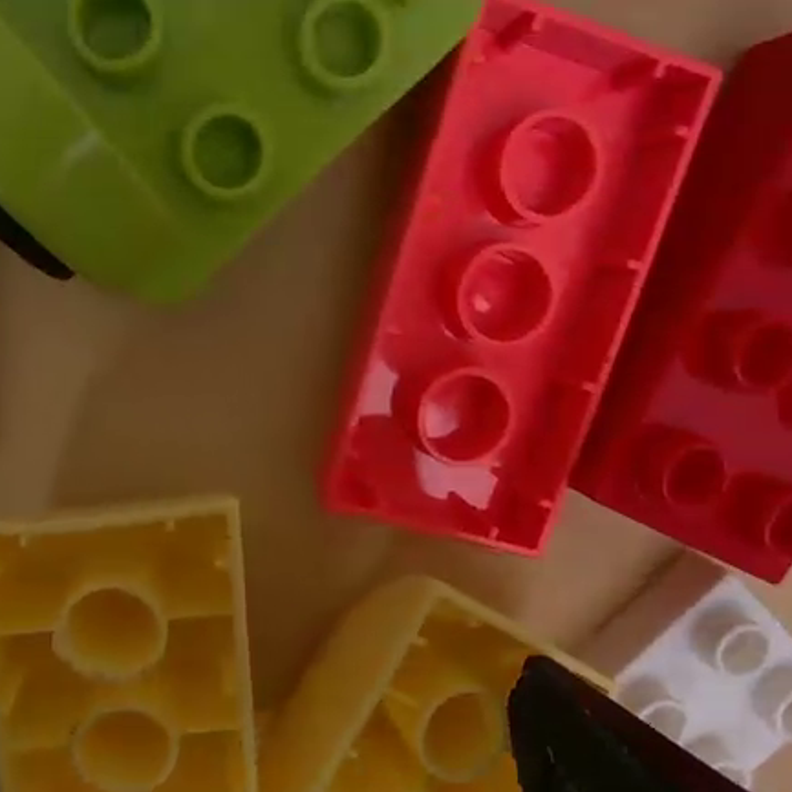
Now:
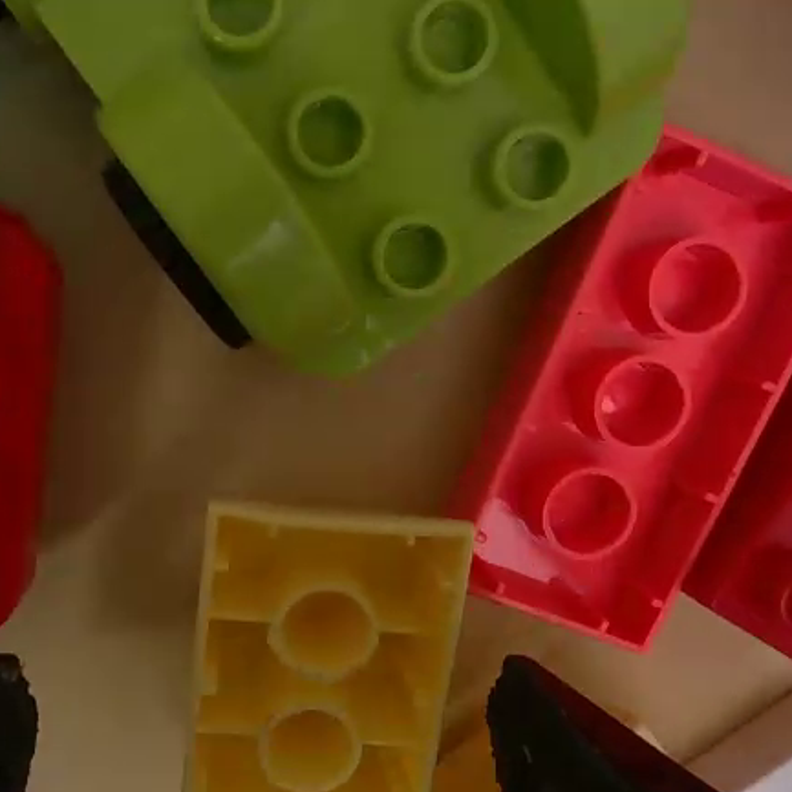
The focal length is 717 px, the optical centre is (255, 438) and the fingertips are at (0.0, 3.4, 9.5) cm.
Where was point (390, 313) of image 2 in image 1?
[214, 221]
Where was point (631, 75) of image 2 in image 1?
out of view
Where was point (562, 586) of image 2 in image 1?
[450, 497]
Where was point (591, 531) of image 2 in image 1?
[473, 435]
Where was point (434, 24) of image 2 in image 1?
out of view
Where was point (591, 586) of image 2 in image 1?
[479, 493]
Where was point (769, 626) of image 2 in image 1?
[653, 509]
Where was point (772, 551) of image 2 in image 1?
[652, 433]
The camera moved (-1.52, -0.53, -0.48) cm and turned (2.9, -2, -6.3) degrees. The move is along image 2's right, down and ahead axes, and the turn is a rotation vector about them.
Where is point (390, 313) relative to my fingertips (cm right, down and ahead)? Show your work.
Match in image 1: (214, 221)
Lens distortion: small
Corrected for the turn = (214, 221) rotated by (-2.9, 2, 6.3) degrees = (261, 258)
Shift in x = 261 - 390 = -129 px
Pixels from centre = 261 - 255 = 6 px
Depth = (focal length * move right - pixels from centre * move ahead) / shift = (717 * (-1.52) - 6 * (-0.48)) / (-129) = (-1089.84 - (-2.88)) / (-129) = -1086.96 / (-129) = 8.4 cm
Right of the camera = (x - centre x) * depth / focal length = (390 - 255) * 8.4 / 717 = 1.6 cm
Down from the camera = (y - centre y) * depth / focal length = (313 - 438) * 8.4 / 717 = -1.5 cm
From the fingertips = (right, down, depth) - fingertips = (1.6, -1.5, 8.4) - (0.0, 3.4, 9.5) = (1.6, -4.9, -1.1) cm
If I closed now, would that point be between the fingertips? no
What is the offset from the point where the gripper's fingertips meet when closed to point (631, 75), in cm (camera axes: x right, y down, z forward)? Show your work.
Match in image 1: out of view, so can't triangulate
Estimated depth ~ 7.5 cm
Right of the camera = (x - centre x) * depth / focal length = (631 - 255) * 7.5 / 717 = 3.9 cm
Down from the camera = (y - centre y) * depth / focal length = (75 - 438) * 7.5 / 717 = -3.8 cm
From the fingertips = (right, down, depth) - fingertips = (3.9, -3.8, 7.5) - (0.0, 3.4, 9.5) = (3.9, -7.2, -2.0) cm
If I closed now, would that point be between the fingertips? no
